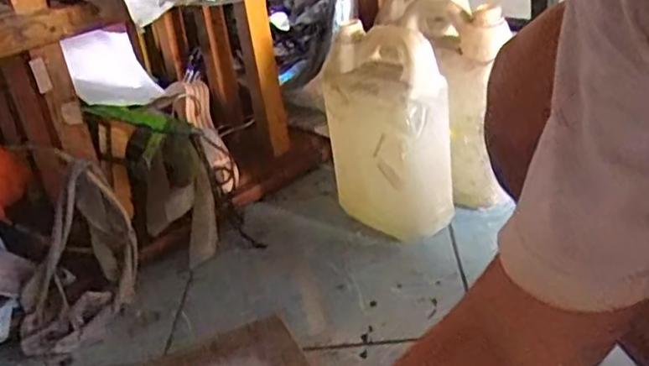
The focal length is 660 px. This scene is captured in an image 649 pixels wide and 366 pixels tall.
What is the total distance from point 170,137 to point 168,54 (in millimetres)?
323

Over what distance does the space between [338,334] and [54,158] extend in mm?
451

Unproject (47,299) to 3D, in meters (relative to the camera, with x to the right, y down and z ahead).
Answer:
(-0.381, 0.160, 0.914)

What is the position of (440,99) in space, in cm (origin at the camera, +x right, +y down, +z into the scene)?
(16.1, -11.6, 92.1)

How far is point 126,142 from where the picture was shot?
114.0 centimetres

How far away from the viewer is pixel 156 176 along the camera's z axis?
1.077m

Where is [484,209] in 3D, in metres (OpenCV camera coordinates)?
(0.252, 0.042, 1.050)

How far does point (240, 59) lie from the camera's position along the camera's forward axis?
49.30 inches

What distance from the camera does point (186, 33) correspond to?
4.371 ft

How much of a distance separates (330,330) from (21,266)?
0.450 m

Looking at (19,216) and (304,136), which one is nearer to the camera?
(19,216)

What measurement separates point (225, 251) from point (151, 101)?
0.367 metres

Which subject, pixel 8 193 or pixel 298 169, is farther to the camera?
pixel 298 169

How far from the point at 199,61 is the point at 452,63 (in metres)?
0.482

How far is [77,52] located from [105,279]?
0.425m

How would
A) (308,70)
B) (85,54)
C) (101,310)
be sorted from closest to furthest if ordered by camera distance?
(101,310), (85,54), (308,70)

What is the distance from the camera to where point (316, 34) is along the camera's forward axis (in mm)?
1262

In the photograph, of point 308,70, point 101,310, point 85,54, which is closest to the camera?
point 101,310

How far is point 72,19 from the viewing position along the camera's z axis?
86.7 cm

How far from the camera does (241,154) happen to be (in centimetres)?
115.8

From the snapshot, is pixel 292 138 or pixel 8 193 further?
pixel 292 138

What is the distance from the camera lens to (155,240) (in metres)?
1.046

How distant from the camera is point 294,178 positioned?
1.235 meters
